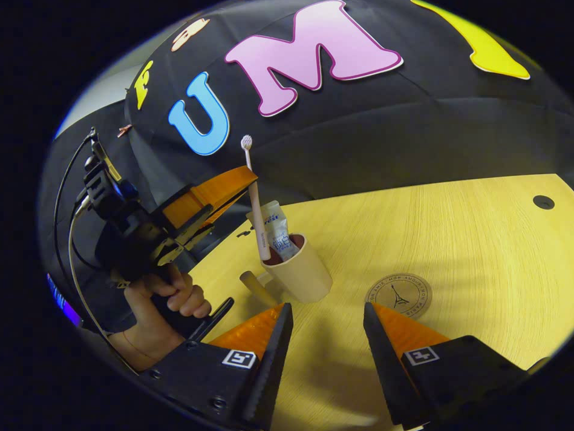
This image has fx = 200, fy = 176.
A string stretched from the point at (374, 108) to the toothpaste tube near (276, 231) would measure 337 mm.
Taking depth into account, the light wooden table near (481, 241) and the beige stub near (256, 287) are 347 mm apart.
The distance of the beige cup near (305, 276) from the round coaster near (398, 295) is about 130 mm.
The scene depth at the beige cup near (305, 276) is 256 mm.
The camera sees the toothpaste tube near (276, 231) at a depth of 284 mm.
